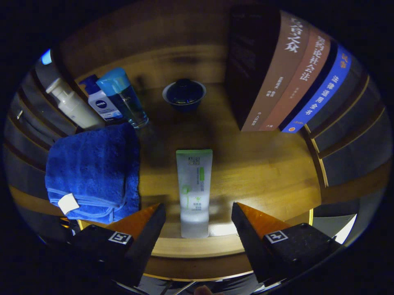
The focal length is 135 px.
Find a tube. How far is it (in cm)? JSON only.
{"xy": [194, 192], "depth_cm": 18.2}
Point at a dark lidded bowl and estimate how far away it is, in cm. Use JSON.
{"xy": [184, 94], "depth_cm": 20.5}
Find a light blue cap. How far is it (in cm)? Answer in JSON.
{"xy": [114, 82], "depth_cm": 11.8}
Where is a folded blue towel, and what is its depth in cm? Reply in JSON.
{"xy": [93, 170], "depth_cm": 13.8}
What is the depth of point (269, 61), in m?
0.089
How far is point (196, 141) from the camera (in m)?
0.225
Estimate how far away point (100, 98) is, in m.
0.161
